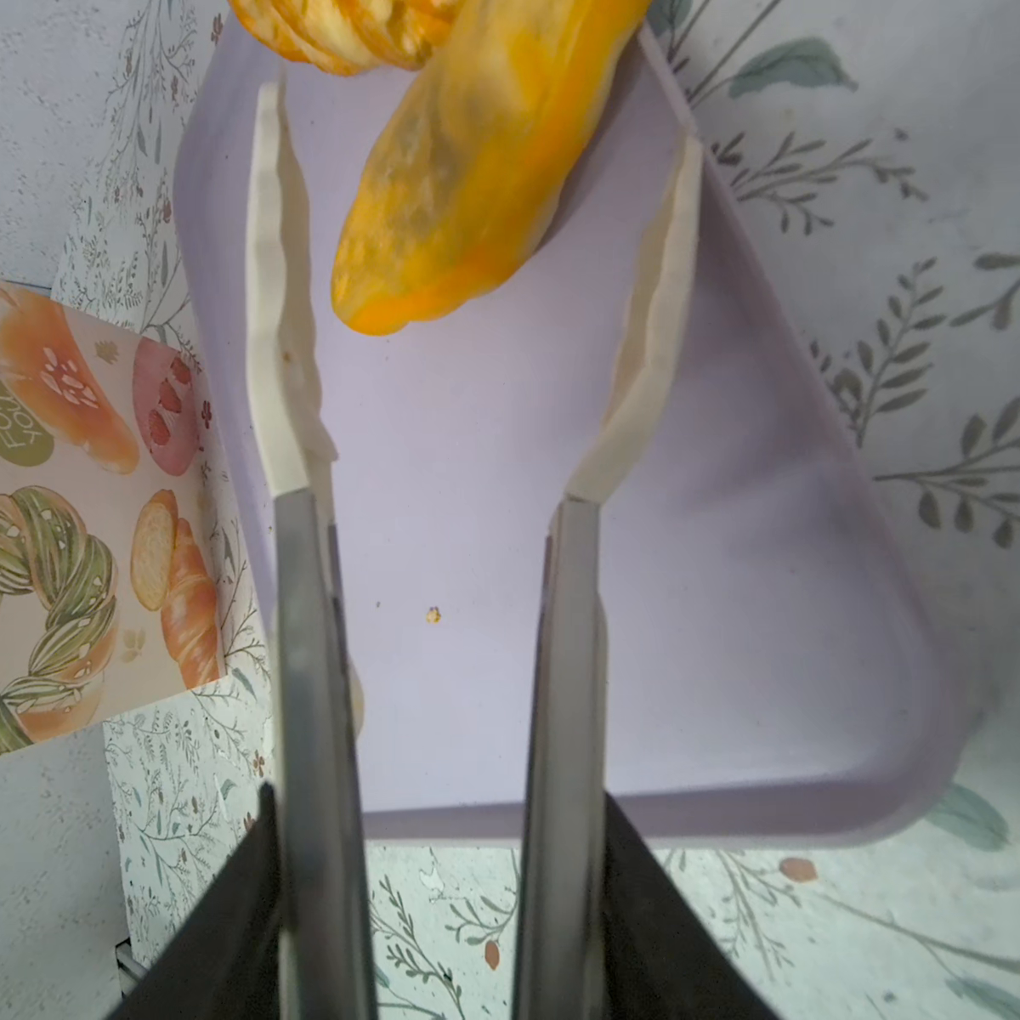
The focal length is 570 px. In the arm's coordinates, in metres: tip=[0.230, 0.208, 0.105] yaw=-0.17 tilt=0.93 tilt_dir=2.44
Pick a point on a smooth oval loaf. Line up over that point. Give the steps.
Smooth oval loaf: at (481, 176)
Where the gripper would land: (687, 685)
Offset right in the image ≈ -0.034 m
Offset up in the image ≈ 0.123 m
Image right, in the arm's axes = (cos(yaw), sin(yaw)) = (cos(-0.17), sin(-0.17)) = (0.986, -0.169)
Image up, in the arm's axes = (-sin(yaw), cos(yaw)) = (0.169, 0.986)
Move = offset right × image right + offset up × image up = -0.034 × (0.986, -0.169) + 0.123 × (0.169, 0.986) = (-0.013, 0.127) m
Target = tip + move = (0.230, 0.208) + (-0.013, 0.127) = (0.217, 0.335) m
Distance to move = √((-0.013)² + 0.127²) = 0.128 m
Lined up before the move (within 0.02 m)? 0.128 ≥ 0.02, so no
